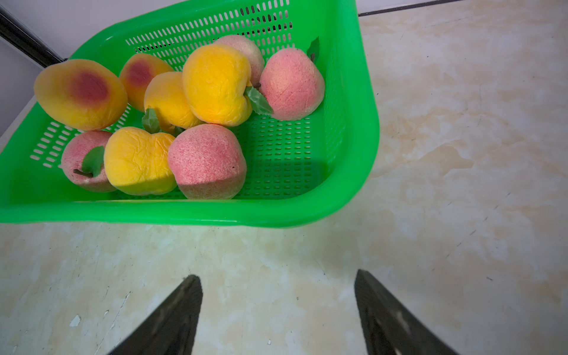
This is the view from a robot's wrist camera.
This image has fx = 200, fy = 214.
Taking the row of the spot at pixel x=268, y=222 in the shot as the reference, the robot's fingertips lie below it.
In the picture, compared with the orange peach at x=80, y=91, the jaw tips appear lower.
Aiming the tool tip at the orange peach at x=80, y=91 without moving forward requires 214mm to the left and 64mm up.
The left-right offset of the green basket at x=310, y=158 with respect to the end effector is 37mm to the right.
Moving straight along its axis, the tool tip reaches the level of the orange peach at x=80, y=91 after 162mm.
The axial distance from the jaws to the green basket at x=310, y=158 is 155mm.
